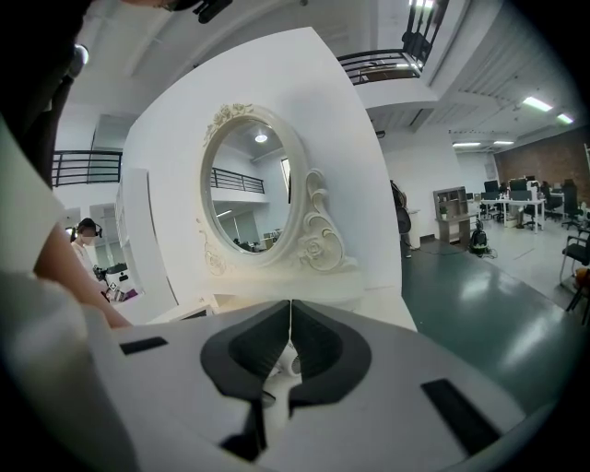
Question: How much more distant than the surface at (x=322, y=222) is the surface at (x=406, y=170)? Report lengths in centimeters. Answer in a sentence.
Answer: The surface at (x=406, y=170) is farther from the camera than the surface at (x=322, y=222) by 183.1 cm.

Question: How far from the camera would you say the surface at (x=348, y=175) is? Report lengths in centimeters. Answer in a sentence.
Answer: From the lens, the surface at (x=348, y=175) is about 39.1 cm away.

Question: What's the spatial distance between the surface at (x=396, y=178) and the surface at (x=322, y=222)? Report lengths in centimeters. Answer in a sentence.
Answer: From the surface at (x=396, y=178) to the surface at (x=322, y=222) it is 294.7 cm.

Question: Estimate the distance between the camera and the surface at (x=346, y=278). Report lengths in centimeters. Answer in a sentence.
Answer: The surface at (x=346, y=278) sits 38.7 cm from the camera.

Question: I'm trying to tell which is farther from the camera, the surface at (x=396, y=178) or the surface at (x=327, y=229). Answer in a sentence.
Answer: Of the surface at (x=396, y=178) and the surface at (x=327, y=229), the one with the larger depth is the surface at (x=396, y=178).

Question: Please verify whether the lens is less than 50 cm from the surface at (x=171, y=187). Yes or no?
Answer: No.

